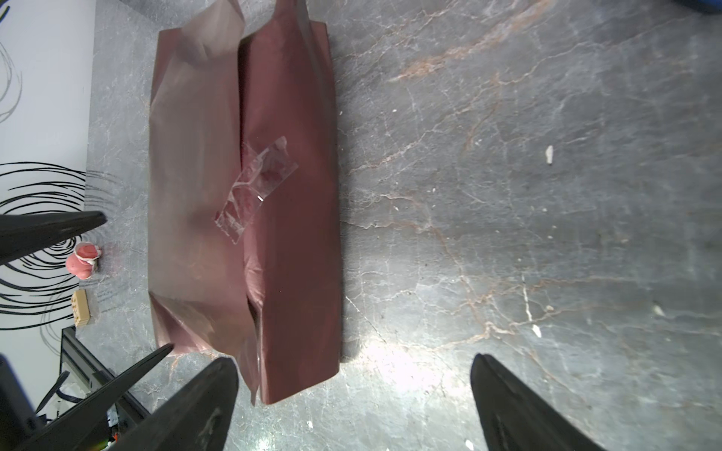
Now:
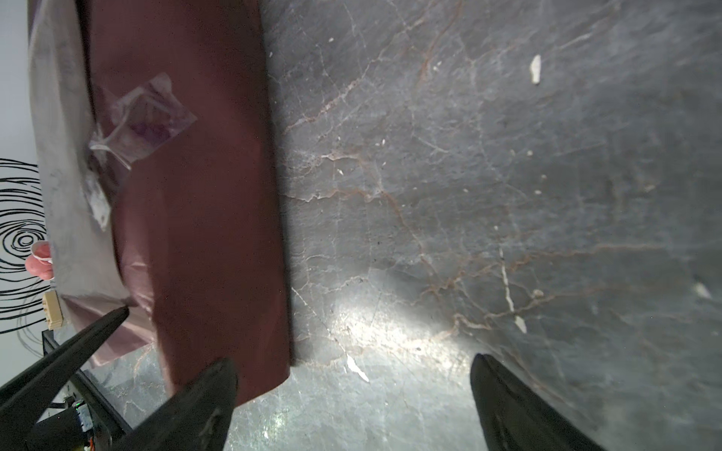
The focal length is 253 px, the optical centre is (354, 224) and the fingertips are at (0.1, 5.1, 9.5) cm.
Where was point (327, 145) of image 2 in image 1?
[386, 187]
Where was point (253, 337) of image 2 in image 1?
[319, 334]
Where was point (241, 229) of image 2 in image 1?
[318, 247]
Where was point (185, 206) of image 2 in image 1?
[289, 229]
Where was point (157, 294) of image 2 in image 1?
[267, 291]
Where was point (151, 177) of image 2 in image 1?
[269, 207]
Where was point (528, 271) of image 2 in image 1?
[543, 292]
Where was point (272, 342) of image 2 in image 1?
[329, 341]
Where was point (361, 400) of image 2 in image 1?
[404, 391]
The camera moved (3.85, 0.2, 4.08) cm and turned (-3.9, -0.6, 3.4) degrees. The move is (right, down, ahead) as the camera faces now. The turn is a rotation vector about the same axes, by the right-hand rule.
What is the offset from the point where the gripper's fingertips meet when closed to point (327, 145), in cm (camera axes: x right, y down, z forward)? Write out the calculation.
In image 1: (386, 187)
Lens distortion: small
With the camera's turn undone = (386, 187) rotated by (3.9, 0.6, -3.4) degrees = (386, 167)
Shift in x = 386 − 327 = 59 px
Pixels from centre = 386 − 354 = 32 px
Depth = (focal length × move right − pixels from centre × move ahead) / shift = (253 × 3.85 − 32 × 4.08) / 59 = (974.05 − 130.56) / 59 = 843.49 / 59 = 14.3 cm
Right of the camera ≈ -1.5 cm
Down from the camera ≈ -4.2 cm
From the fingertips = (right, down, depth) − fingertips = (-1.5, -4.2, 14.3) − (0.1, 5.1, 9.5) = (-1.6, -9.3, 4.8) cm
Would closing now pinch that exact spot? no
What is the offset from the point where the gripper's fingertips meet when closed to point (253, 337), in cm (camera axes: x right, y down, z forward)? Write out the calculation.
In image 1: (319, 334)
Lens distortion: small
With the camera's turn undone = (319, 334) rotated by (3.9, 0.6, -3.4) degrees = (328, 316)
Shift in x = 328 − 253 = 75 px
Pixels from centre = 328 − 354 = -26 px
Depth = (focal length × move right − pixels from centre × move ahead) / shift = (253 × 3.85 − (-26) × 4.08) / 75 = (974.05 − (-106.08)) / 75 = 1080.13 / 75 = 14.4 cm
Right of the camera ≈ -5.7 cm
Down from the camera ≈ 6.0 cm
From the fingertips = (right, down, depth) − fingertips = (-5.7, 6.0, 14.4) − (0.1, 5.1, 9.5) = (-5.8, 0.9, 4.9) cm
Would closing now pinch that exact spot? no
